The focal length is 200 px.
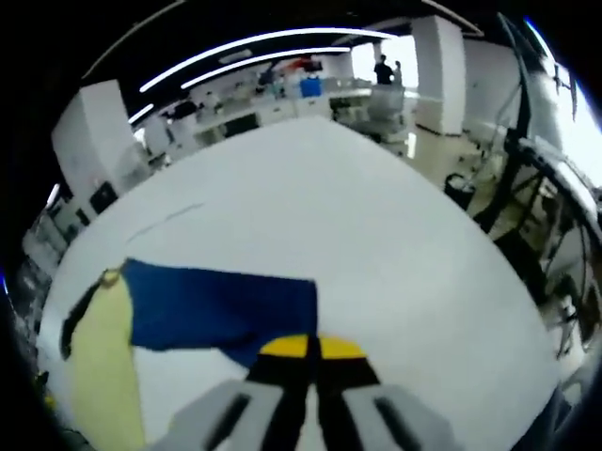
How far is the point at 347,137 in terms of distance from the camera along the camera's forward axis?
20.47 inches

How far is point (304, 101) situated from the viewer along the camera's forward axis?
1777mm

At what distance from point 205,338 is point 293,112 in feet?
7.556

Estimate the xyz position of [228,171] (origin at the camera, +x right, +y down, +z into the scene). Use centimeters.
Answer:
(-22.6, -20.5, 49.0)

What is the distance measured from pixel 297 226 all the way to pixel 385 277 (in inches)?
5.48

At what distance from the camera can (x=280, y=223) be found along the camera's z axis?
29.1 centimetres

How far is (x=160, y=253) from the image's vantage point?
302 millimetres

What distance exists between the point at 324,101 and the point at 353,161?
6.660 feet

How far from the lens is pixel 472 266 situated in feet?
0.594

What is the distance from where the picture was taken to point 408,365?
134mm

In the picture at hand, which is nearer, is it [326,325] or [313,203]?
[326,325]

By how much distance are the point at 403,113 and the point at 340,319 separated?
8.094 feet

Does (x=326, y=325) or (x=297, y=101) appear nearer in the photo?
(x=326, y=325)

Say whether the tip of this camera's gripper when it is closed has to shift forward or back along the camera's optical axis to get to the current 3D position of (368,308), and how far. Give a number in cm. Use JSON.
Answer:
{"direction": "forward", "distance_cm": 5.3}

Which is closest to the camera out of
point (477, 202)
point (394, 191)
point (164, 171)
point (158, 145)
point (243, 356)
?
point (243, 356)

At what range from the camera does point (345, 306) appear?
187 mm

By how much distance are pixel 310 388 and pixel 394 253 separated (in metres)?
0.172

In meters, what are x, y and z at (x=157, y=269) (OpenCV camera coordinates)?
(-0.257, 0.041, 0.261)

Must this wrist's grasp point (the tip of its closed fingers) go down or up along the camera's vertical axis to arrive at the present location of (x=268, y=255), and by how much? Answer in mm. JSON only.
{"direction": "up", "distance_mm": 42}

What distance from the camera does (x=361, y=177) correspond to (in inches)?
13.60

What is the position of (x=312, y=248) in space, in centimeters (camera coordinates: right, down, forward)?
(0.4, 0.4, 24.6)

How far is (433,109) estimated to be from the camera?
2.224 meters

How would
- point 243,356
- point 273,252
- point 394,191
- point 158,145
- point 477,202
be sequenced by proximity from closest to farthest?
point 243,356, point 273,252, point 394,191, point 477,202, point 158,145

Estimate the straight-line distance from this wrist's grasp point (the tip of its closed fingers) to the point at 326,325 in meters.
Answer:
0.054

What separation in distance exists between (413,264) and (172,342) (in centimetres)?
29.7

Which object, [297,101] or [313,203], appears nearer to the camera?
[313,203]

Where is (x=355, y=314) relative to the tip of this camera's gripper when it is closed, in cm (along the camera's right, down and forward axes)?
(3.3, 1.2, 5.2)
